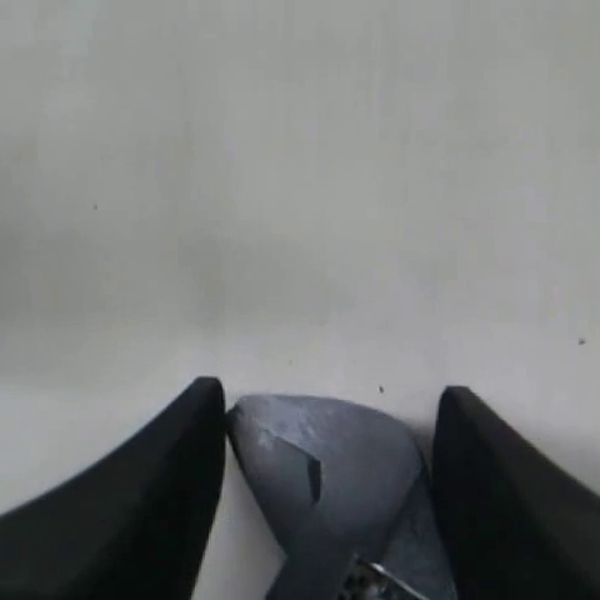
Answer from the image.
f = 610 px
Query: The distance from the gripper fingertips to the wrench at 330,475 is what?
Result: Looks like 11 mm.
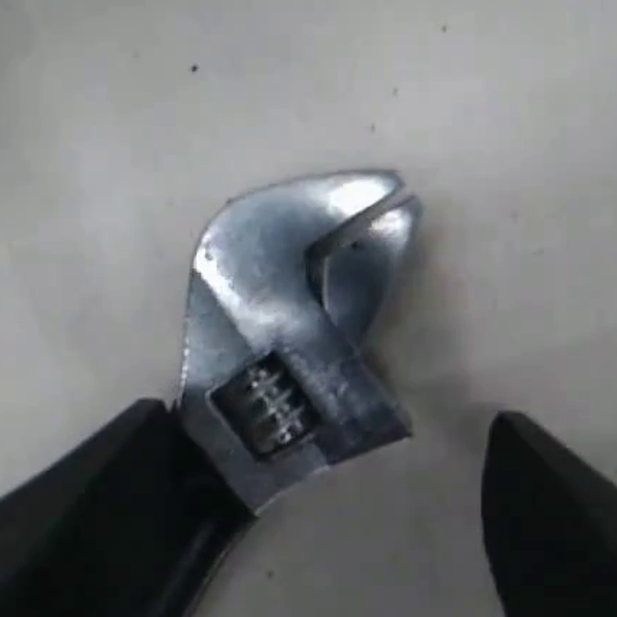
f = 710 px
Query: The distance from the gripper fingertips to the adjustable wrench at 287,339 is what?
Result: Looks like 26 mm.
